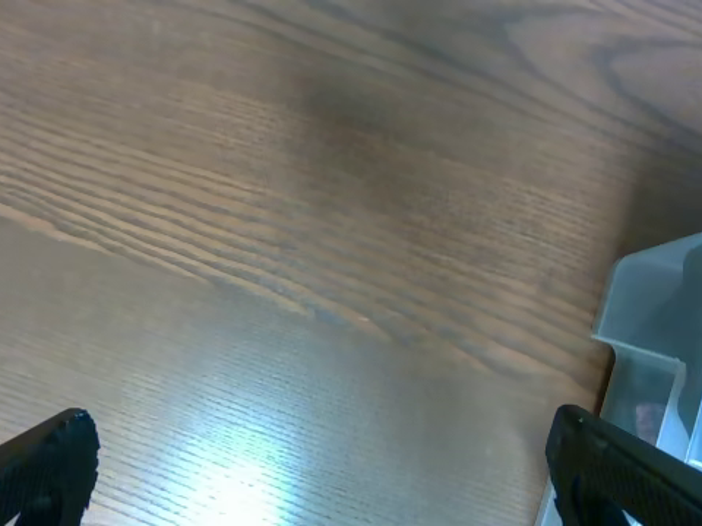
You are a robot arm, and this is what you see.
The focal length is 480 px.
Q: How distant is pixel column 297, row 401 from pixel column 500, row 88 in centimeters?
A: 27.7
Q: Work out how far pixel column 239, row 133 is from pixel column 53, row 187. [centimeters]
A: 14.3
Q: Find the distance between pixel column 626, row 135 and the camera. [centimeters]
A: 37.2
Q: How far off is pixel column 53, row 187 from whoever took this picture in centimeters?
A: 33.3
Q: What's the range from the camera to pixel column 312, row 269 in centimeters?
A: 34.5
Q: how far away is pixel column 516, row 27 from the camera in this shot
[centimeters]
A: 37.0
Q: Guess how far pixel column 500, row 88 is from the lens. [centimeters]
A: 36.6
